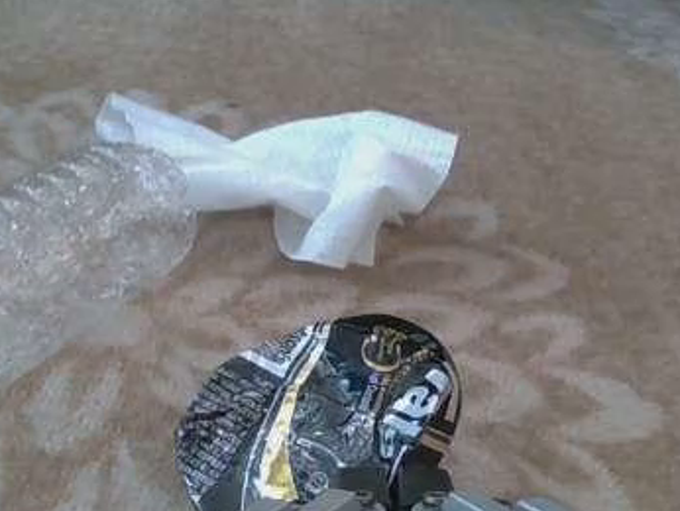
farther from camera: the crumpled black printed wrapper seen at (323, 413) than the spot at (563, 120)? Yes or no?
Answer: No.
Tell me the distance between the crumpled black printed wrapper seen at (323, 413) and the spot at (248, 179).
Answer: Roughly 155 millimetres in a straight line.
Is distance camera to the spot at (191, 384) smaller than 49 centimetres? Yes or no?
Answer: Yes.
